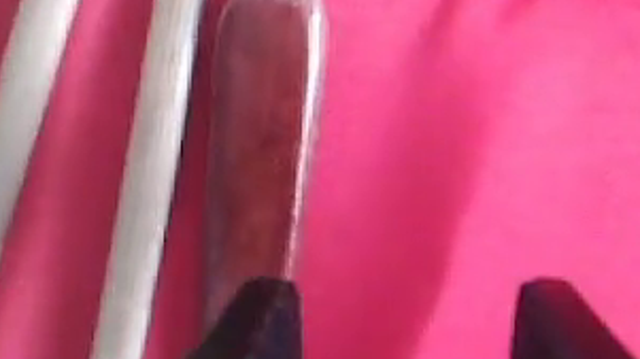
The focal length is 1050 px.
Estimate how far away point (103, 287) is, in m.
0.147
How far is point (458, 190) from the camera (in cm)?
15.4
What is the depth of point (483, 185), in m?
0.155
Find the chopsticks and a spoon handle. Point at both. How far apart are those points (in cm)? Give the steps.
Chopsticks: pixel (162, 86), depth ~ 14.4 cm
Spoon handle: pixel (262, 128), depth ~ 14.4 cm
Offset in the image plane ~ 1.5 cm
Depth offset = 14.4 - 14.4 = 0.0 cm
Distance = sqrt(offset in the image plane**2 + depth offset**2) = sqrt(1.5**2 + 0.0**2) = 1.5 cm
